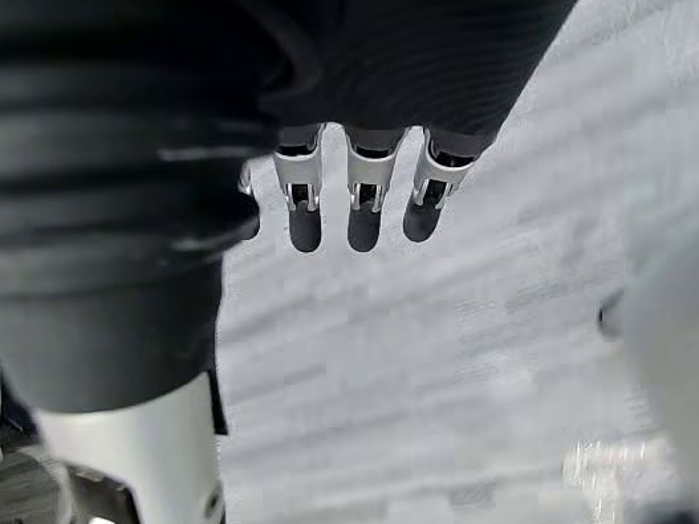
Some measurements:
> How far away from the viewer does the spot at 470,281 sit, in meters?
About 0.597 meters.
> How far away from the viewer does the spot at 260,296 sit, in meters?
About 0.793 meters.
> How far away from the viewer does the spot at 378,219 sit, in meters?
About 0.180 meters.
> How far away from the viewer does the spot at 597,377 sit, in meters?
About 0.511 meters.
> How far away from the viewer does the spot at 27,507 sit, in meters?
About 1.171 meters.
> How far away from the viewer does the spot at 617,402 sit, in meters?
About 0.499 meters.
